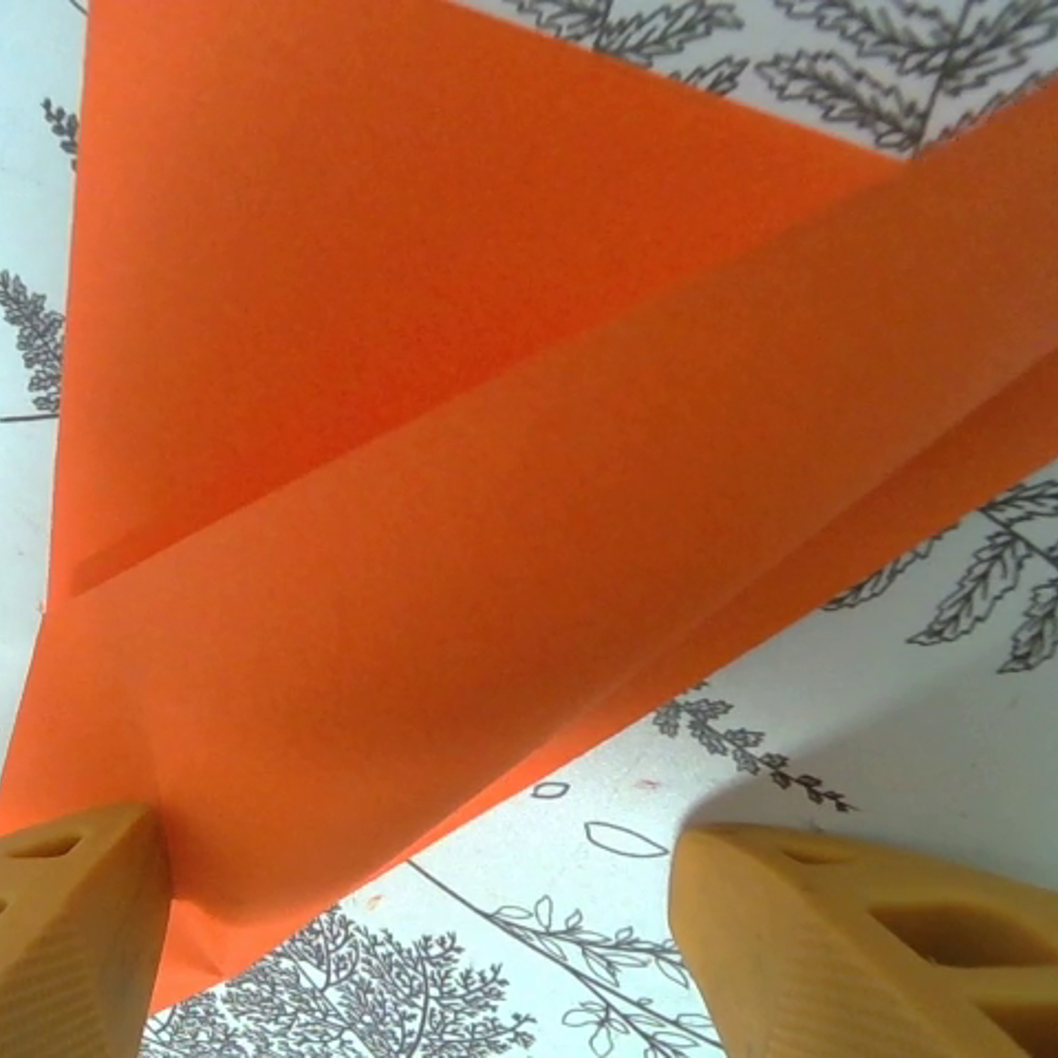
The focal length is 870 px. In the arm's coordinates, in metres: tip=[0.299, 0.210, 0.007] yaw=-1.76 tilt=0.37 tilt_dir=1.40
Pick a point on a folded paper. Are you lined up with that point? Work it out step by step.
Folded paper: pixel (497, 508)
Spot straight below the gripper: (437, 843)
Offset right in the image ~ 0.005 m
Offset up in the image ~ 0.041 m
Image right, in the arm's axes = (cos(yaw), sin(yaw)) = (cos(-1.76), sin(-1.76)) = (-0.188, -0.982)
Image up, in the arm's axes = (-sin(yaw), cos(yaw)) = (0.982, -0.188)
Move = offset right * image right + offset up * image up = 0.005 * (-0.188, -0.982) + 0.041 * (0.982, -0.188) = (0.039, -0.013) m
New position = tip + move = (0.299, 0.210) + (0.039, -0.013) = (0.338, 0.197) m
Distance to move = sqrt(0.039**2 + (-0.013)**2) = 0.041 m
Lined up (within 0.02 m)? 0.041 >= 0.02, so no
